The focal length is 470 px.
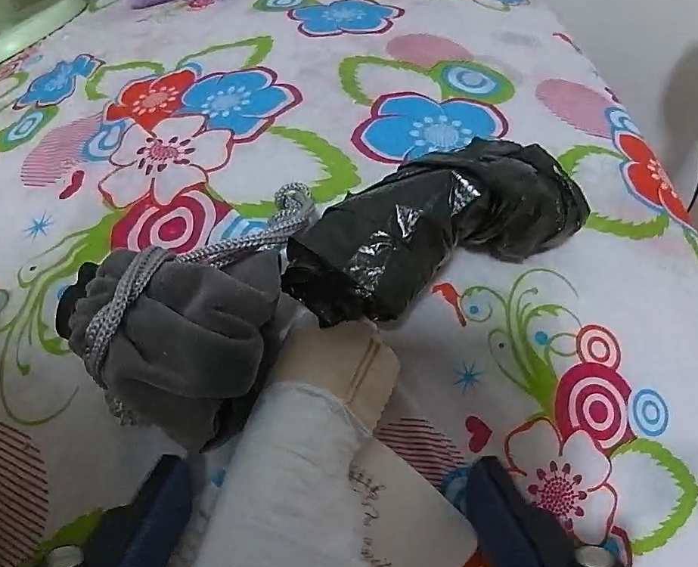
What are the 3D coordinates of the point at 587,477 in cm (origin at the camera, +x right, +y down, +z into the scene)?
(7.0, 5.4, 11.4)

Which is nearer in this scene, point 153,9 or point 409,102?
point 409,102

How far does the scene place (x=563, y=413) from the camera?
0.126 metres

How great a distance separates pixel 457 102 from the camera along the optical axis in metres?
0.227

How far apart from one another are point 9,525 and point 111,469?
0.146 ft

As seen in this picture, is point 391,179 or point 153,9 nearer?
point 391,179

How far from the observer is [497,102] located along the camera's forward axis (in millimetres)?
229

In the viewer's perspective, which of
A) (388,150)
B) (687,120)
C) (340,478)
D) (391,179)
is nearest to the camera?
(340,478)

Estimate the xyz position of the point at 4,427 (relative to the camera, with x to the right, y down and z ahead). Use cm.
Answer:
(-11.9, 4.6, 12.3)

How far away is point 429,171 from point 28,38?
0.494m

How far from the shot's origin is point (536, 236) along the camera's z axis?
0.146 meters

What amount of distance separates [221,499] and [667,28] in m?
0.726

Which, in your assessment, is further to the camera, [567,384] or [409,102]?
[409,102]

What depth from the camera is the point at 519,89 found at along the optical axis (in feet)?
0.787

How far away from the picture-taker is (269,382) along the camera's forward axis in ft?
0.371

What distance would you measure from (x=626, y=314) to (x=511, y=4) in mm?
328

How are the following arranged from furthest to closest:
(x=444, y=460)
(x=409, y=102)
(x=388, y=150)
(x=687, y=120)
1. (x=687, y=120)
2. (x=409, y=102)
3. (x=388, y=150)
4. (x=444, y=460)

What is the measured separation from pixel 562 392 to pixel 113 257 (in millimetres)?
139

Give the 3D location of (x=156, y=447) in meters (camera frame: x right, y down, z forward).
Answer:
(-0.056, 0.047, 0.122)

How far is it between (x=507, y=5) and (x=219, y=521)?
42.4 centimetres

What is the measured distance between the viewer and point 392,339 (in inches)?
5.61

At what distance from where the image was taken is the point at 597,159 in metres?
0.203

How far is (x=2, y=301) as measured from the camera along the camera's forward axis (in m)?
0.156
